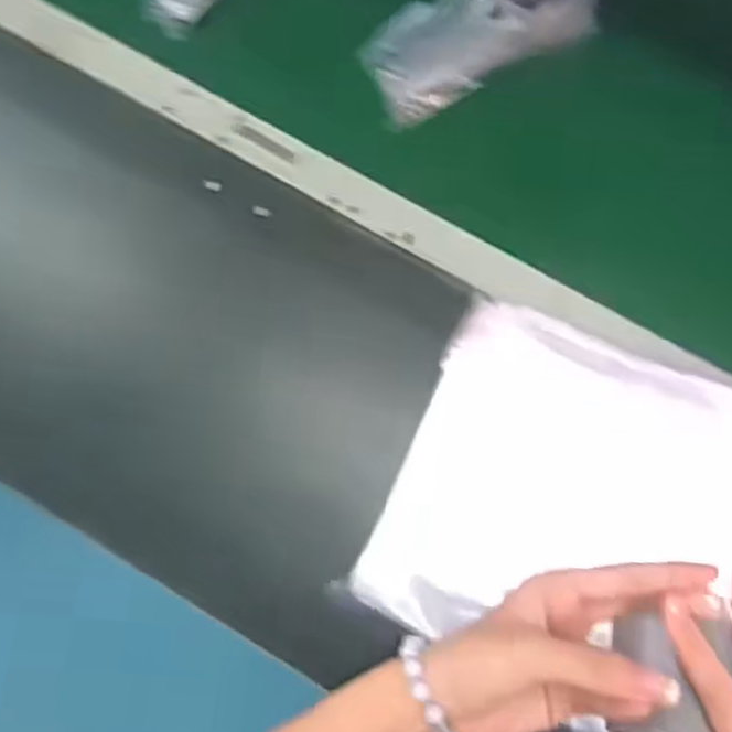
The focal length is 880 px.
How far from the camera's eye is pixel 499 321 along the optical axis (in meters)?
0.609

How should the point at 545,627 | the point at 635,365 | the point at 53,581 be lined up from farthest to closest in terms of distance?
the point at 53,581 → the point at 635,365 → the point at 545,627

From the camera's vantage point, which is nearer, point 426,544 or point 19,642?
point 426,544

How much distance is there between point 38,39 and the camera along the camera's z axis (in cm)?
70.7

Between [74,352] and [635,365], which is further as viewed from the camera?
[74,352]

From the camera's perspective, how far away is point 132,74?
0.720 metres

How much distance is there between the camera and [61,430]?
35.97 inches

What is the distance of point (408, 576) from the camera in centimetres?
61.2

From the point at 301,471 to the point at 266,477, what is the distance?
0.041 m

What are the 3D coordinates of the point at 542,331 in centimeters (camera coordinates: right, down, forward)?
(12.7, -2.4, 62.2)

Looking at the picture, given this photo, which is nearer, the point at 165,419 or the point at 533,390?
the point at 533,390

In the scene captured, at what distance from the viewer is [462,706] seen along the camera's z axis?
378 mm

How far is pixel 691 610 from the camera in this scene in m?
0.391

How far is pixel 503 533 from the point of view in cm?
61.1

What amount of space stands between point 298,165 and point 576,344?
0.823ft

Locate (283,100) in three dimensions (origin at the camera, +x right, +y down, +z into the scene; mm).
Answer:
(-88, -291, 991)

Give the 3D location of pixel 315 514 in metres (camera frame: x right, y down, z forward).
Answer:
(-0.056, 0.172, 1.020)

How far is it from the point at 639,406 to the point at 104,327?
0.568 meters

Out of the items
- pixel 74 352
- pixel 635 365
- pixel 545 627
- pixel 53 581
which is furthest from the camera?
pixel 53 581

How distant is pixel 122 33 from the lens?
911 mm

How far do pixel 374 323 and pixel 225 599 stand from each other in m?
0.351

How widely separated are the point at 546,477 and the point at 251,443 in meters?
0.475

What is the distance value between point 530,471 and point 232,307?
473mm
